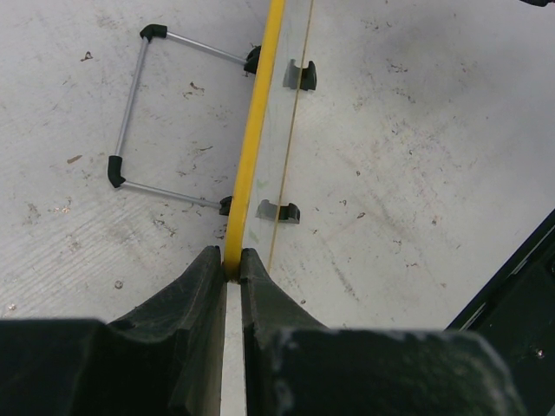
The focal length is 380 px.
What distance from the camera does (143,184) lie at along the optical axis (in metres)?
0.314

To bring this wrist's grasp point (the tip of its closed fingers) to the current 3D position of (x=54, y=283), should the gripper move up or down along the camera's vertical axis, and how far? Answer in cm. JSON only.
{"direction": "down", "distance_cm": 4.0}

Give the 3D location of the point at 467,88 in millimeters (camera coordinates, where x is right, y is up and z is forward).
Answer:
(237, 149, 490)

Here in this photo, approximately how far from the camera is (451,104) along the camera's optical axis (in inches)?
18.67

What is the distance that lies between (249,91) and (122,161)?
0.459ft

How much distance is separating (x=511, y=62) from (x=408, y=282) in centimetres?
34.7

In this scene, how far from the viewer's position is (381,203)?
41.1 cm

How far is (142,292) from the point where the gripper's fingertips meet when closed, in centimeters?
18.6

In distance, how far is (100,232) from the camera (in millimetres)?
294

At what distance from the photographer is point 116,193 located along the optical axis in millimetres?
304

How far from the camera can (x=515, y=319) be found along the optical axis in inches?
18.08

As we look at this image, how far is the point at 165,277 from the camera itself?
0.309 meters

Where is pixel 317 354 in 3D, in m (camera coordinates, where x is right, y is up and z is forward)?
(0.003, -0.012, 0.032)

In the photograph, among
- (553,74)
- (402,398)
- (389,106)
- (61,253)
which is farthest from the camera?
(553,74)

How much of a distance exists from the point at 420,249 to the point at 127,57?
0.354 meters

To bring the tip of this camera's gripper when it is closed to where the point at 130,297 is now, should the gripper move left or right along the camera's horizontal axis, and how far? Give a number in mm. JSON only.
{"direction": "left", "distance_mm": 102}

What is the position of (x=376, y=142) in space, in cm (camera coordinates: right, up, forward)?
(10.7, 7.1, 42.0)

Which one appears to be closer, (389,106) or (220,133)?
(220,133)

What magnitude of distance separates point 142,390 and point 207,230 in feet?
0.943

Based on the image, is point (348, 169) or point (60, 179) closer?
point (60, 179)

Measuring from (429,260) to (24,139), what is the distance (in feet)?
1.346

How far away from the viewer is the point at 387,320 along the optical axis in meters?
0.392

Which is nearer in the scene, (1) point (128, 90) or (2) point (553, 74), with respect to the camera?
(1) point (128, 90)

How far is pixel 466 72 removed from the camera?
1.621 feet

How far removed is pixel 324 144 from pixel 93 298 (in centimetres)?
26.2

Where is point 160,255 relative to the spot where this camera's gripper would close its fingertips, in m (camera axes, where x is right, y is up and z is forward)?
(-0.081, -0.021, 0.163)

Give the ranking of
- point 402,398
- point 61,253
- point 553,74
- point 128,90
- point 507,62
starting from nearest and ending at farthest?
point 402,398 < point 61,253 < point 128,90 < point 507,62 < point 553,74
